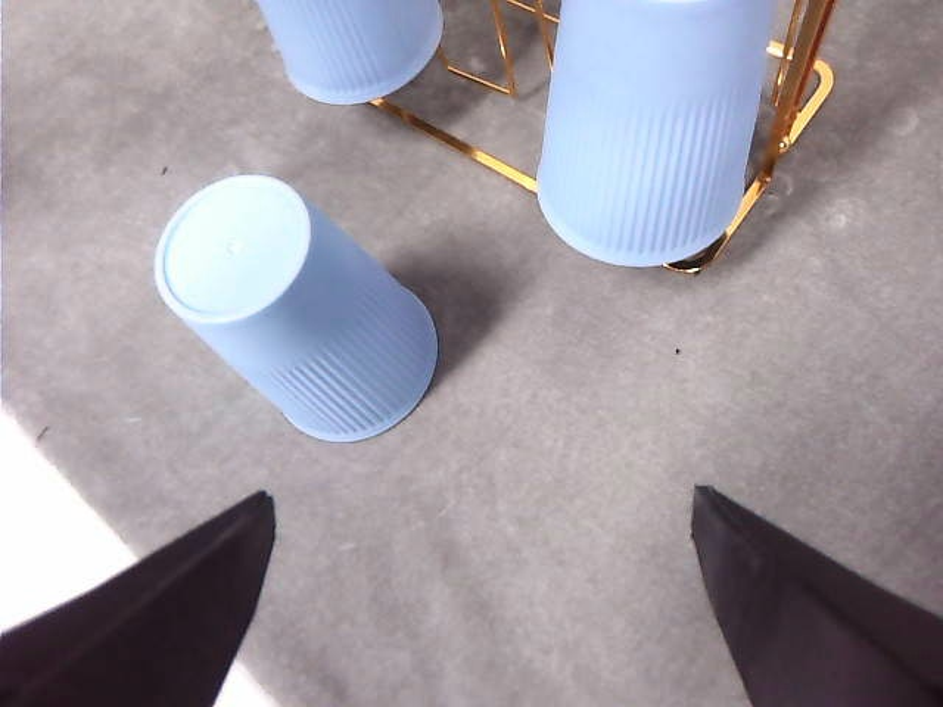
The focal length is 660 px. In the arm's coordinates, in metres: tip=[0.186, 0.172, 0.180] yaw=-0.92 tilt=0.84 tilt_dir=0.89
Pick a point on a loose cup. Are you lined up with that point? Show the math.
Loose cup: at (288, 302)
Where the gripper would land if lowered straight down: (583, 592)
Gap right in the image ≈ -0.079 m
Gap up in the image ≈ 0.080 m
Image right, in the arm's axes = (cos(yaw), sin(yaw)) = (cos(-0.92), sin(-0.92)) = (0.606, -0.796)
Image up, in the arm's axes = (-sin(yaw), cos(yaw)) = (0.796, 0.606)
Move = gap right * image right + gap up * image up = -0.079 * (0.606, -0.796) + 0.080 * (0.796, 0.606) = (0.016, 0.111) m
Target = tip + move = (0.186, 0.172) + (0.016, 0.111) = (0.202, 0.283) m
Distance to move = sqrt(0.016^2 + 0.111^2) = 0.112 m
Lined up (within 0.02 m)? 0.112 >= 0.02, so no
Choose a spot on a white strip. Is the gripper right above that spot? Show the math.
White strip: at (44, 547)
Where the gripper would land if lowered straight down: (583, 592)
Gap right in the image ≈ -0.250 m
Gap up in the image ≈ 0.023 m
Image right, in the arm's axes = (cos(yaw), sin(yaw)) = (cos(-0.92), sin(-0.92)) = (0.606, -0.796)
Image up, in the arm's axes = (-sin(yaw), cos(yaw)) = (0.796, 0.606)
Move = gap right * image right + gap up * image up = -0.250 * (0.606, -0.796) + 0.023 * (0.796, 0.606) = (-0.133, 0.213) m
Target = tip + move = (0.186, 0.172) + (-0.133, 0.213) = (0.053, 0.385) m
Distance to move = sqrt((-0.133)^2 + 0.213^2) = 0.251 m
Lined up (within 0.02 m)? 0.251 >= 0.02, so no
